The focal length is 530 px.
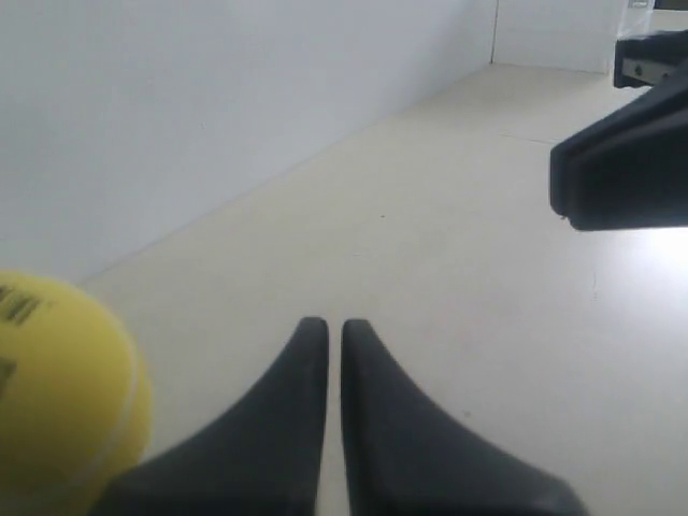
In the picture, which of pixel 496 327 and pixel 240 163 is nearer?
pixel 496 327

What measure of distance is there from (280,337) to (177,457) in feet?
1.179

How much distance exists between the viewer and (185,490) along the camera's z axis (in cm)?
5.3

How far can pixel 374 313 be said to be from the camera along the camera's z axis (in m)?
0.428

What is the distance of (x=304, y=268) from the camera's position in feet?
1.620

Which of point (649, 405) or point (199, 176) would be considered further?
point (199, 176)

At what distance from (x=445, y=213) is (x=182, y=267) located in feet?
0.893

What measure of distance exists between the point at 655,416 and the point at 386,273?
22.4 cm

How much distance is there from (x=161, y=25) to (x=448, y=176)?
1.132 ft

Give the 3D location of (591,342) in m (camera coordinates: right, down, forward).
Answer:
(0.177, 0.076, 0.377)

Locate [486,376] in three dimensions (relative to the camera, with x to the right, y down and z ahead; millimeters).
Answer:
(98, 96, 359)

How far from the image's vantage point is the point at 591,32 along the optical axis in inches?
34.46

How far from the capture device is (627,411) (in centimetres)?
32.6

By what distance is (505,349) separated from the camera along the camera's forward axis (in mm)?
379

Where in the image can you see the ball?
(58, 392)

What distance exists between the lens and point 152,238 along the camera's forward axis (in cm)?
53.2

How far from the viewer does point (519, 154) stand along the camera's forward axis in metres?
0.657

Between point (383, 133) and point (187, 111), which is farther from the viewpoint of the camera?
point (383, 133)
